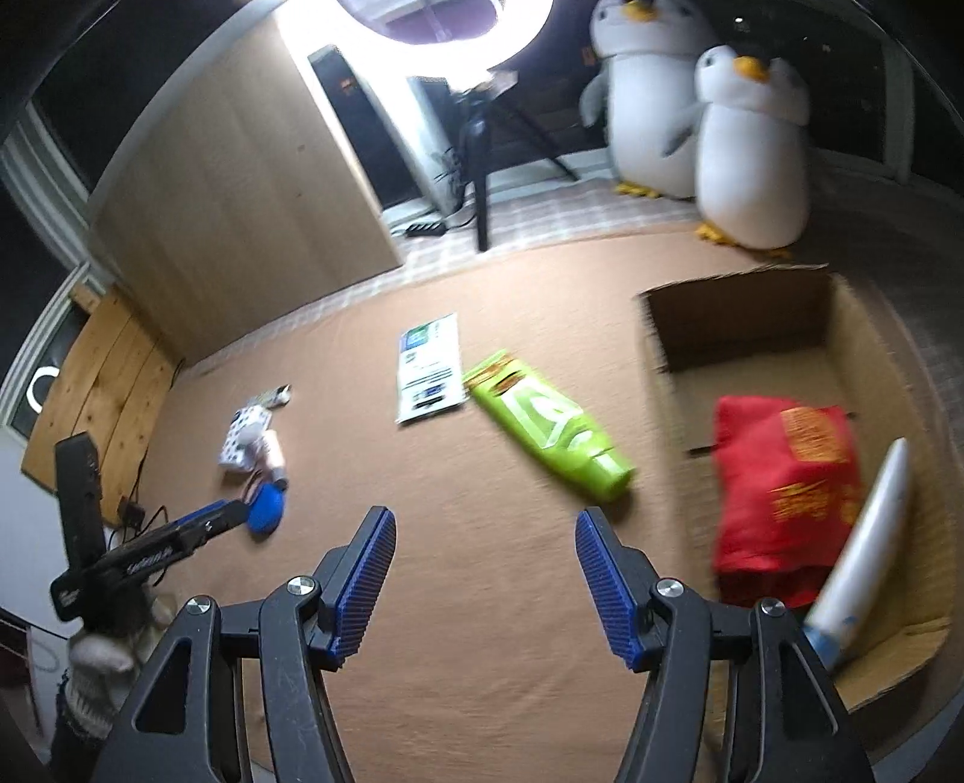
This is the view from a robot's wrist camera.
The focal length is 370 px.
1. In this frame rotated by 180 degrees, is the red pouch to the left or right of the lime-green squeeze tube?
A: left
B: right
A
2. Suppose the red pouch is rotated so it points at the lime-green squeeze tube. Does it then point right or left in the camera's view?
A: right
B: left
B
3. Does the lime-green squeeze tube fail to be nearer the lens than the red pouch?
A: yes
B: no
A
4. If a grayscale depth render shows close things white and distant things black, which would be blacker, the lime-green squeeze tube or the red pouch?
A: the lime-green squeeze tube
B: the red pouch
A
